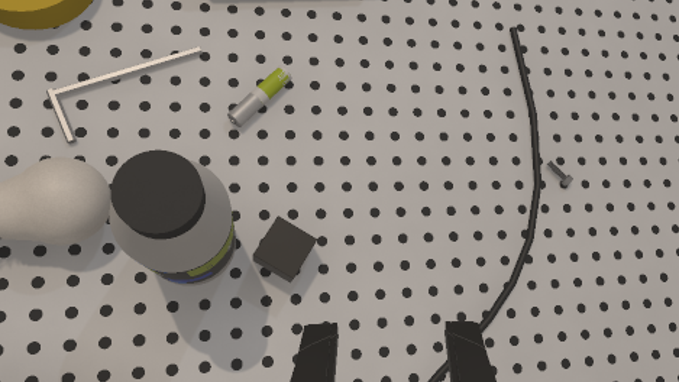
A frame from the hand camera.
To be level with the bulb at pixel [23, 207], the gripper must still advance 12.5 cm.
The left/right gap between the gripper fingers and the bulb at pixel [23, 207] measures 16.6 cm left.
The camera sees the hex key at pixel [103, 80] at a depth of 31.0 cm.
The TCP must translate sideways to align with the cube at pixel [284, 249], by 5.4 cm left.
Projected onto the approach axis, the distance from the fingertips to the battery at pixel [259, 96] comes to 21.7 cm.
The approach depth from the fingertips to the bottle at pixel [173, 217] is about 7.2 cm.
